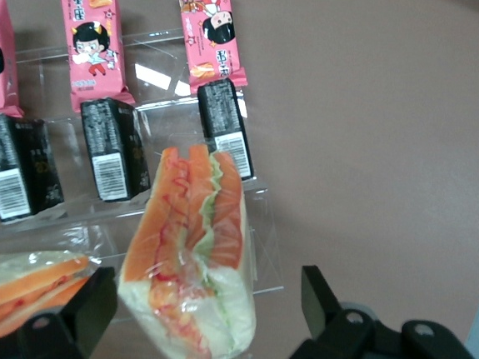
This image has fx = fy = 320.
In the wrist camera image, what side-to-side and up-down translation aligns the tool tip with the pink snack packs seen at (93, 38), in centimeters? Left by 11.8 centimeters; up by 14.6 centimeters
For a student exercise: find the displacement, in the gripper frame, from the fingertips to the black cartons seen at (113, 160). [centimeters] Left by 7.3 centimeters; up by 4.4 centimeters; forward by 7.3 centimeters
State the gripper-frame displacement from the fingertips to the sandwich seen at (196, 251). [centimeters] Left by 0.4 centimeters; up by 2.1 centimeters; back by 2.6 centimeters
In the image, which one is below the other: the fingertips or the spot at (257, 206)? The fingertips
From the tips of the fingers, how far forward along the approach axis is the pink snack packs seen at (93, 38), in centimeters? About 15.8 centimeters
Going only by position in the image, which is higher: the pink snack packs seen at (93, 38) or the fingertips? The pink snack packs seen at (93, 38)
